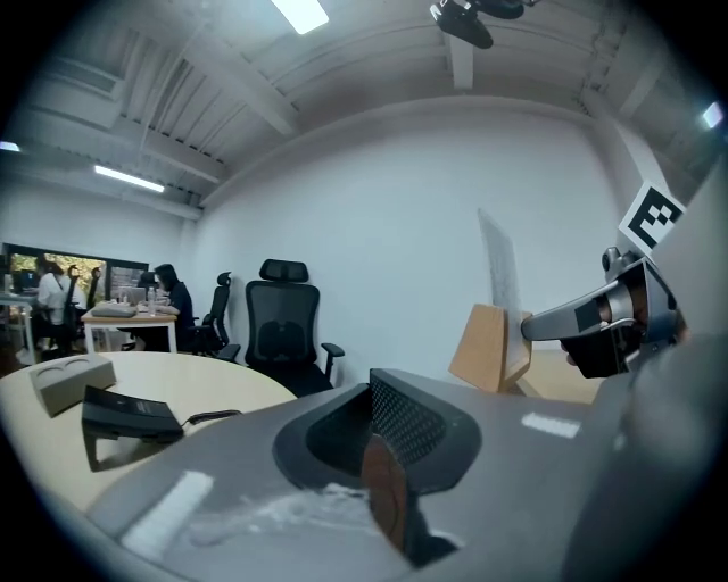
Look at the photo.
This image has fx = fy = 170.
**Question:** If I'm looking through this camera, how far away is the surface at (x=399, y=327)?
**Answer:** Estimated at 101.8 centimetres.

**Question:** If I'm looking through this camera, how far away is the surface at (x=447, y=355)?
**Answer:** Estimated at 89.9 centimetres.

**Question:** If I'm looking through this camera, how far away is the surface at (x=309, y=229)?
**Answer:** Estimated at 132.7 centimetres.

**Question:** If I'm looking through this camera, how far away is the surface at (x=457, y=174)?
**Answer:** Estimated at 91.4 centimetres.

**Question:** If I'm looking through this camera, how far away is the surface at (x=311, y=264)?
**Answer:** Estimated at 129.8 centimetres.

